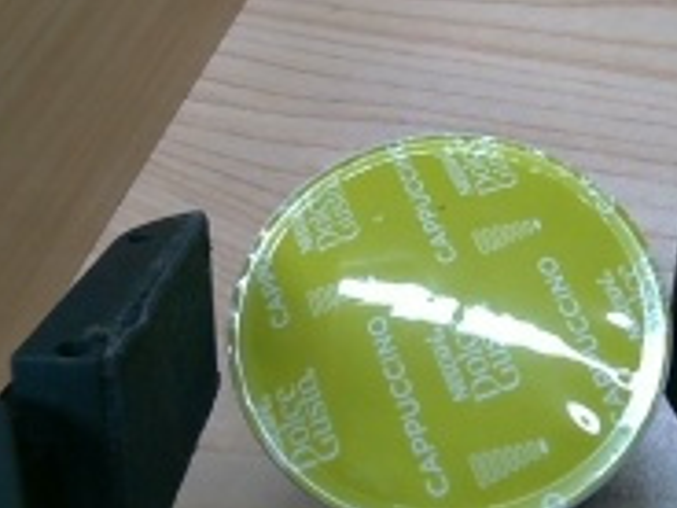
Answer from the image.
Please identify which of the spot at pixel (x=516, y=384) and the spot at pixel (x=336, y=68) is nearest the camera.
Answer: The spot at pixel (x=516, y=384) is closer to the camera.
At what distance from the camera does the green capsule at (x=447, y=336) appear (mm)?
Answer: The depth is 94 millimeters.
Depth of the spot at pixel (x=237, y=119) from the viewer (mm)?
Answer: The camera is 163 millimeters from the spot at pixel (x=237, y=119).
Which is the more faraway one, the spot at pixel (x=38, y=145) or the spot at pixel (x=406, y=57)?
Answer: Farther: the spot at pixel (x=406, y=57)
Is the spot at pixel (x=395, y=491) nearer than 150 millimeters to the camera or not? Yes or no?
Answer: Yes.
